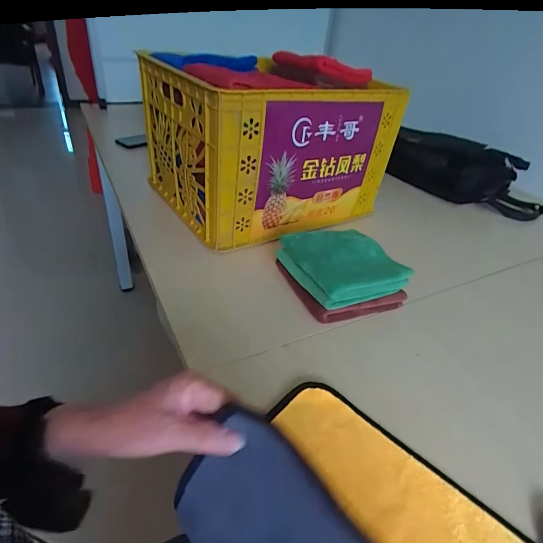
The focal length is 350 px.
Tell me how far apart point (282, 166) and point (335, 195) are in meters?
0.197

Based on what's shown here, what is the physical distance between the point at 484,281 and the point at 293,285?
416 millimetres

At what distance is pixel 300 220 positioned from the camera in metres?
0.831

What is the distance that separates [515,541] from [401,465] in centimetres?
11.4

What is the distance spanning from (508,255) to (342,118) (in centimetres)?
50.0

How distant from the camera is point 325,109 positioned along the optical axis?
27.06 inches

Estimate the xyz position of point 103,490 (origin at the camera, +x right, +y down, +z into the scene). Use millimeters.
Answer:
(-292, 380, 615)

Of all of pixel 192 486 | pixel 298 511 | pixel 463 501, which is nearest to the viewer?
pixel 298 511

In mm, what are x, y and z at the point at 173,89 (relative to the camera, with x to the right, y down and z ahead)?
(-191, -357, 694)

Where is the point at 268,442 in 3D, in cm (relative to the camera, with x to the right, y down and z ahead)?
(-0.2, 11.8, 24.6)

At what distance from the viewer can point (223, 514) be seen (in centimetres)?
26.9

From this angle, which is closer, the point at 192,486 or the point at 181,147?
the point at 192,486

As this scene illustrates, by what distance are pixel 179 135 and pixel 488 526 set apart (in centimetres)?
81.0

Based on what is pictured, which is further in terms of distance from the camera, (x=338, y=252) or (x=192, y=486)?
(x=338, y=252)

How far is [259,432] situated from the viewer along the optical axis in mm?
251

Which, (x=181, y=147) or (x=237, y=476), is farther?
(x=181, y=147)

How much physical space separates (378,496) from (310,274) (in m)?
0.293

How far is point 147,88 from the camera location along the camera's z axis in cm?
79.9

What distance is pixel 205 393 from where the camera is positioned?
0.915ft

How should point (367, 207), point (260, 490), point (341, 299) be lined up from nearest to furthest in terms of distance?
point (260, 490) < point (341, 299) < point (367, 207)

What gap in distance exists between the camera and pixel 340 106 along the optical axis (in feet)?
2.309

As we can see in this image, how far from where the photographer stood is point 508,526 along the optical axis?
349 millimetres

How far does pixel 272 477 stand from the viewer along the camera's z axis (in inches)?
9.73
